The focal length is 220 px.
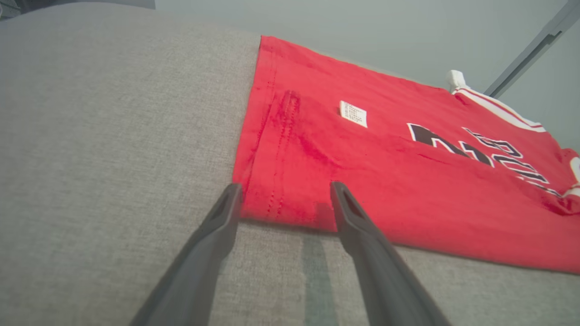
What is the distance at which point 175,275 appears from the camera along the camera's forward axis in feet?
0.200

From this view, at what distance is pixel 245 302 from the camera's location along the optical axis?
0.300ft

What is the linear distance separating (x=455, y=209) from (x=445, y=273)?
43 mm

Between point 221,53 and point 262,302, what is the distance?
0.729 feet

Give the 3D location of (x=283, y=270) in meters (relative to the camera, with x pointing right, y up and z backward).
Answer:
(-0.002, -0.051, -0.102)

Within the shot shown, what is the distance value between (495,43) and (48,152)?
85.2cm

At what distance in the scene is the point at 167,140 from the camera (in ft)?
0.437

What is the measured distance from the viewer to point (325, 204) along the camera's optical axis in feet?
0.397

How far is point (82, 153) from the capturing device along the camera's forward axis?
11.6cm

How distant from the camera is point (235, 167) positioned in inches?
5.06

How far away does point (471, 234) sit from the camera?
13.1 centimetres

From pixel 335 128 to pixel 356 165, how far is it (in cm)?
3.3

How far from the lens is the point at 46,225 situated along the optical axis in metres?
0.091

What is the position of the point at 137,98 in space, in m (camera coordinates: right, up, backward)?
(-0.103, 0.041, -0.151)

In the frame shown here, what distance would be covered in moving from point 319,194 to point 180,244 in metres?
0.072

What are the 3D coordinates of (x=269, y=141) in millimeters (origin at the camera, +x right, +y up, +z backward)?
(-12, 11, -140)

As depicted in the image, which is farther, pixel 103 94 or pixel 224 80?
pixel 224 80

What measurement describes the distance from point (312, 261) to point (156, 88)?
0.159m

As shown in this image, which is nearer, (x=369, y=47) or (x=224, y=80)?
(x=224, y=80)

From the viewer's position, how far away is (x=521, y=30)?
0.523 meters

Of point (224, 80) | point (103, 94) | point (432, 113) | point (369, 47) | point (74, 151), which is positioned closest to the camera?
point (74, 151)

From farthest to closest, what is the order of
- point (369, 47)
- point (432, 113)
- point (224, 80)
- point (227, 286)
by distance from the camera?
point (369, 47), point (432, 113), point (224, 80), point (227, 286)

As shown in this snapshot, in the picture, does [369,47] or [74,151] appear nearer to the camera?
[74,151]
